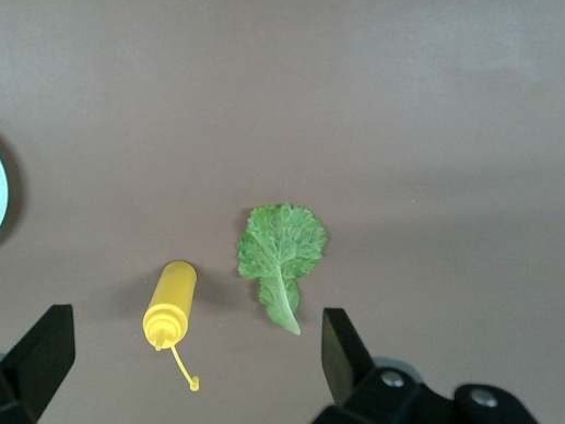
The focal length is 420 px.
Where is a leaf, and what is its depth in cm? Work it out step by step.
Location: (282, 243)
Opposite edges: (264, 304), (293, 205)
Apparent span = sqrt((293 - 264)^2 + (304 - 205)^2) = 103 px
Actual span ≈ 13.8 cm
Depth = focal length * actual span / apparent span = 420 * 13.8 / 103 = 56.3 cm
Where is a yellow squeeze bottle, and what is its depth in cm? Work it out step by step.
Location: (165, 320)
Opposite edges: (143, 327), (187, 326)
Apparent span = sqrt((187 - 143)^2 + (327 - 326)^2) = 44 px
Actual span ≈ 4.5 cm
Depth = focal length * actual span / apparent span = 420 * 4.5 / 44 = 43.0 cm
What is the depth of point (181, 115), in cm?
54.8
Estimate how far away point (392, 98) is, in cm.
54.5
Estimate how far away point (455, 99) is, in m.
0.545
